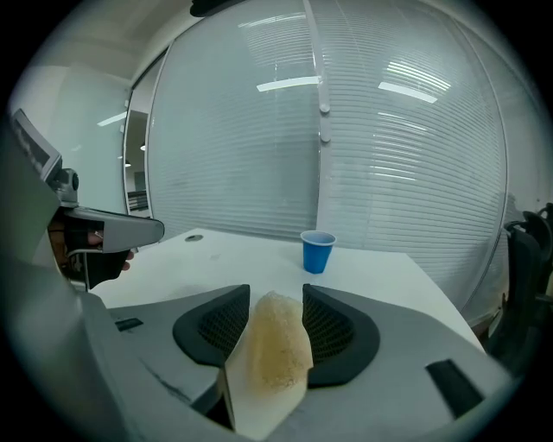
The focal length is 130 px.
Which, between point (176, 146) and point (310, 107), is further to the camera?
point (176, 146)

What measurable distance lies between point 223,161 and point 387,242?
68.5 centimetres

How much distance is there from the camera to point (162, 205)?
66.8 cm

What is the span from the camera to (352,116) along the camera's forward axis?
31.1 centimetres

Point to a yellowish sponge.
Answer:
(275, 345)

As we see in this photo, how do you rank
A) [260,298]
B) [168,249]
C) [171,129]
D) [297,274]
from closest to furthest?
[260,298], [297,274], [168,249], [171,129]

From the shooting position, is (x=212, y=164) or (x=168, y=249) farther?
(x=212, y=164)

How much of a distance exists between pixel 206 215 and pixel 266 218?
306 mm

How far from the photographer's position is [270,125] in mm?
394

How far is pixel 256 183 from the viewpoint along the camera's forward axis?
0.461m

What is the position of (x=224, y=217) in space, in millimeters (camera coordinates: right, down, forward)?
(-230, -6, 536)

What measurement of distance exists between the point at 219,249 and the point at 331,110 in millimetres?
546

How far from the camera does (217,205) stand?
533 millimetres

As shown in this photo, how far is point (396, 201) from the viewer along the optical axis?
33.6 cm

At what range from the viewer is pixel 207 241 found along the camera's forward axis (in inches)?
15.79

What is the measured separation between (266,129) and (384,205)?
1.537ft

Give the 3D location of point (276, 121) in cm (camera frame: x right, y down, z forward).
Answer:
(-0.6, -33.6, 38.4)

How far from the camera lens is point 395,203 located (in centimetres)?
33.9
